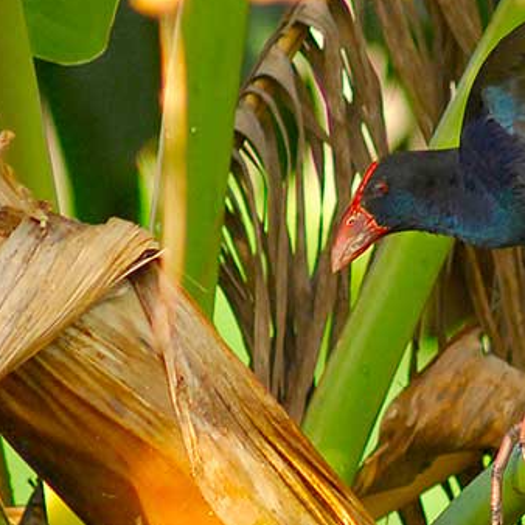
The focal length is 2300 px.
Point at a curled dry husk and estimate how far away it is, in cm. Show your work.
Position in the image: (443, 423)
Edges: (364, 500), (505, 362)
Apparent size = √((505 - 364)² + (500 - 362)²) = 197 px
True size ≈ 13.0 cm
Depth = focal length × true size / apparent size = 2300 × 13.0 / 197 = 151.8 cm
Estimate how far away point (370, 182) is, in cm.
159.0
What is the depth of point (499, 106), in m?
1.490
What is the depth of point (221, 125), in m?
1.357
